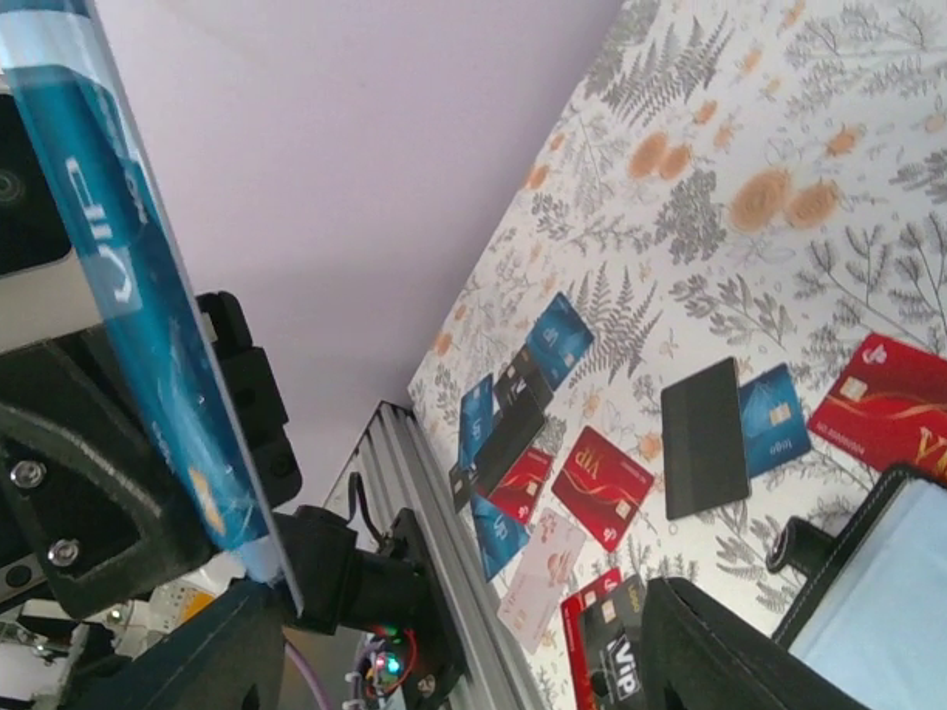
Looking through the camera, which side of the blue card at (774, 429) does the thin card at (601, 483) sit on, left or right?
Left.
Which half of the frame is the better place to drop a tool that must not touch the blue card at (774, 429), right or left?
Left.
